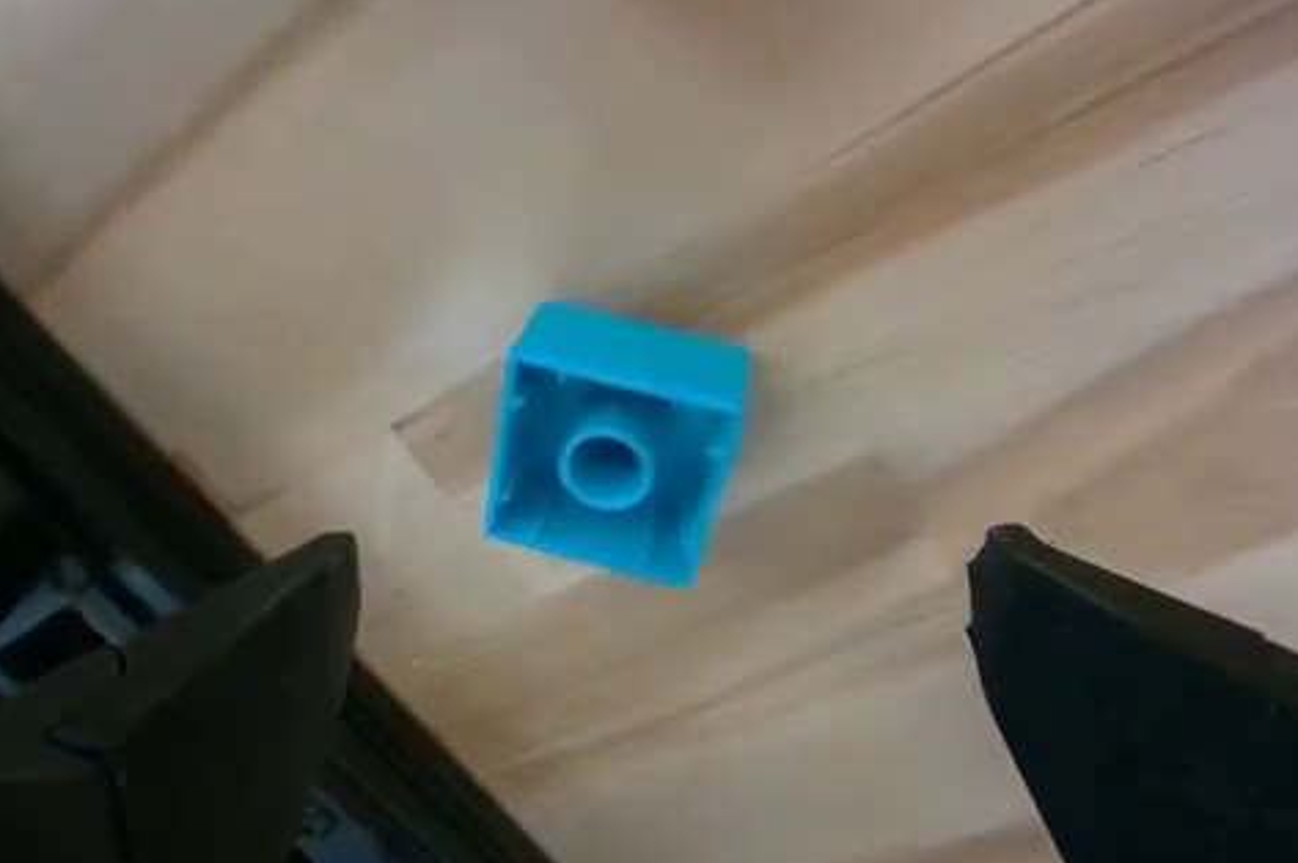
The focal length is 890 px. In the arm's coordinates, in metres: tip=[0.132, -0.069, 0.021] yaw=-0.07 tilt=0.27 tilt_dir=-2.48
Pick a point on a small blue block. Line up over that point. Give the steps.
Small blue block: at (617, 441)
Spot straight below the gripper: (675, 473)
Gap right in the image ≈ -0.008 m
Gap up in the image ≈ 0.005 m
Image right, in the arm's axes = (cos(yaw), sin(yaw)) = (cos(-0.07), sin(-0.07)) = (0.998, -0.070)
Image up, in the arm's axes = (-sin(yaw), cos(yaw)) = (0.070, 0.998)
Move = gap right × image right + gap up × image up = -0.008 × (0.998, -0.070) + 0.005 × (0.070, 0.998) = (-0.008, 0.006) m
Goal = tip + move = (0.132, -0.069) + (-0.008, 0.006) = (0.124, -0.063) m
Distance to move = √((-0.008)² + 0.006²) = 0.010 m
Already lined up (within 0.02 m)? 0.010 < 0.02, so yes
